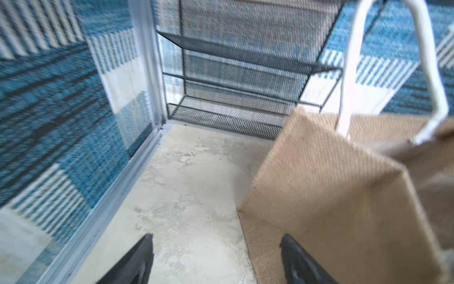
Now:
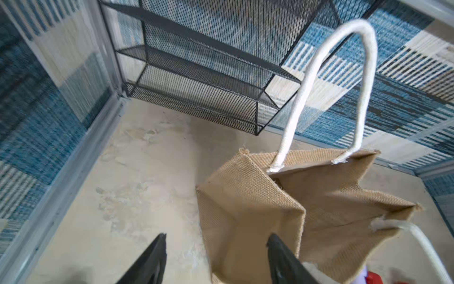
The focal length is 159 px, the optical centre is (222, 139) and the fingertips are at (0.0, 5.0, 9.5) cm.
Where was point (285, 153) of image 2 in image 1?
[349, 117]
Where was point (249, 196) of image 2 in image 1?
[312, 178]
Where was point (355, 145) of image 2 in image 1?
[438, 109]
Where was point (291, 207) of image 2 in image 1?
[379, 171]
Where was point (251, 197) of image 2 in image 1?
[316, 179]
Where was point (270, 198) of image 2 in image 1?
[345, 166]
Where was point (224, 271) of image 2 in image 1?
out of view
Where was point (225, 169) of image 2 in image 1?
[276, 153]
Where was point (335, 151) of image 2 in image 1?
[413, 121]
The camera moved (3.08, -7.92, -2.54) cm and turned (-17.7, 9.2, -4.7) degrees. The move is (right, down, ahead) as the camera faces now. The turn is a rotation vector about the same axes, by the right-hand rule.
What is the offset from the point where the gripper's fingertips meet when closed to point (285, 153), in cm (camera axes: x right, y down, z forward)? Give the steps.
In image 1: (349, 117)
Lens distortion: small
Without the rotation = (349, 117) rotated by (17.7, -9.2, 4.7) degrees = (323, 78)
Shift in y = 78 − 153 = -75 px
Pixels from centre = 78 − 139 = -61 px
Depth = (focal length × move down − pixels from centre × move ahead) ÷ shift = (159 × (-7.92) − (-61) × (-2.54)) ÷ (-75) = (-1259.28 − 154.94) ÷ (-75) = -1414.22 ÷ (-75) = 18.9 cm
Right of the camera = (x − centre x) × depth ÷ focal length = (285 − 222) × 18.9 ÷ 159 = 7.5 cm
Down from the camera = (y − centre y) × depth ÷ focal length = (153 − 139) × 18.9 ÷ 159 = 1.7 cm
From the fingertips = (right, down, depth) − fingertips = (7.5, 1.7, 18.9) − (0.0, 5.0, 9.5) = (7.5, -3.3, 9.4) cm
Would closing now pinch that exact spot? no
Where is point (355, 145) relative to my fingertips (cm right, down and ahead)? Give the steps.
In image 1: (438, 109)
Lens distortion: small
Without the rotation = (438, 109) rotated by (17.7, -9.2, 4.7) degrees = (395, 80)
Shift in y = 80 − 145 = -65 px
Pixels from centre = 80 − 139 = -59 px
Depth = (focal length × move down − pixels from centre × move ahead) ÷ shift = (159 × (-7.92) − (-59) × (-2.54)) ÷ (-65) = (-1259.28 − 149.86) ÷ (-65) = -1409.14 ÷ (-65) = 21.7 cm
Right of the camera ≈ 18.3 cm
Down from the camera ≈ 0.7 cm
From the fingertips = (right, down, depth) − fingertips = (18.3, 0.7, 21.7) − (0.0, 5.0, 9.5) = (18.3, -4.3, 12.2) cm
Would closing now pinch that exact spot? no
